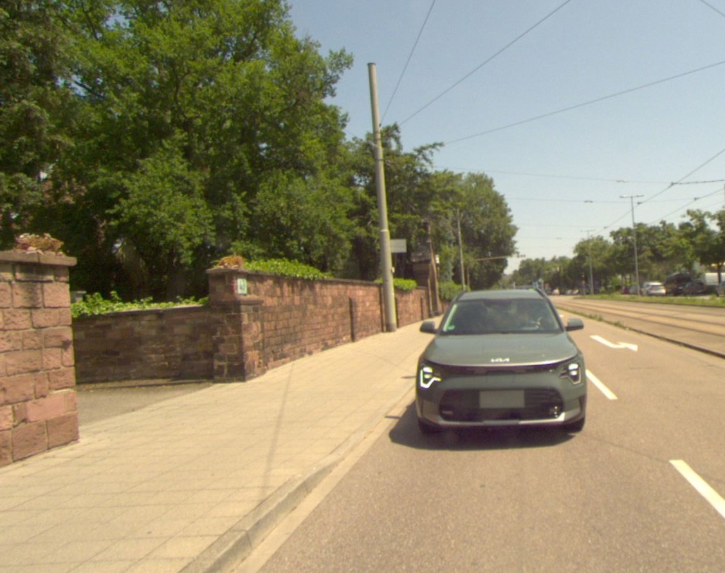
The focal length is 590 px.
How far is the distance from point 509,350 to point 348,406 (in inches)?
137

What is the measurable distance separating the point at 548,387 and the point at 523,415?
39 centimetres

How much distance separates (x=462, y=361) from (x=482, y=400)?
67cm

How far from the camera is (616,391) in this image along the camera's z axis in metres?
8.58

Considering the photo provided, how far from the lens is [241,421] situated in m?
8.55

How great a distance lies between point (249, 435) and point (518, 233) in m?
72.8

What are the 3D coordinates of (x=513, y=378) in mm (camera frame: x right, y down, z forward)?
(1477, 879, 5397)

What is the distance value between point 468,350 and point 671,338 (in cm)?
1174

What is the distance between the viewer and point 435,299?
40.0 m

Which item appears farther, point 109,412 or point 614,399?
point 109,412

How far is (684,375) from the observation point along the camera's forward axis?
9612 millimetres

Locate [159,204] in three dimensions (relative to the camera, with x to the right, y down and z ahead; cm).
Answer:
(-694, -299, 2428)

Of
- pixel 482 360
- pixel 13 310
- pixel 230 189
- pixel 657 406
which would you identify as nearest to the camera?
pixel 482 360

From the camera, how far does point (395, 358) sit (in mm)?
14384

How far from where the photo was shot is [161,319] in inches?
482

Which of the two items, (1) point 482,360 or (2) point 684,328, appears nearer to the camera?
(1) point 482,360

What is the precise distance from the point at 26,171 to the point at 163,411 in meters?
8.30

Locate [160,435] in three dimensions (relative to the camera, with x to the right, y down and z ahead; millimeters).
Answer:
(-2303, 1838, 8001)

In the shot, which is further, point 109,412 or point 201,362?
point 201,362

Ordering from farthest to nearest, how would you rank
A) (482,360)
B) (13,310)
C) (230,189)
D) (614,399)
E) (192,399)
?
(230,189), (192,399), (614,399), (13,310), (482,360)

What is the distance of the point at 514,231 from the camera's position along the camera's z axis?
7229 cm

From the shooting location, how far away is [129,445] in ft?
24.6

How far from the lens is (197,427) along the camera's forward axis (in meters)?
8.33
